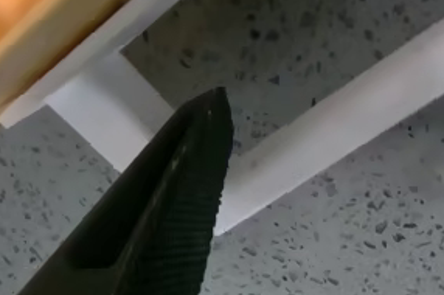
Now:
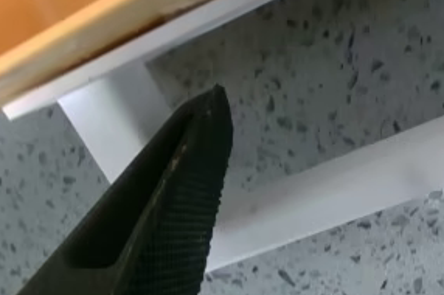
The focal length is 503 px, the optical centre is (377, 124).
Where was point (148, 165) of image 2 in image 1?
on the gripper
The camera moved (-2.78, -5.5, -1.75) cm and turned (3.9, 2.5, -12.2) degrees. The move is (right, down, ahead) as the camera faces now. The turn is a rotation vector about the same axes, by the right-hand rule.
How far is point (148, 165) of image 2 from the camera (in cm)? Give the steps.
In image 1: it moves with the camera, so can't triangulate
Depth by eye ≈ 8.9 cm
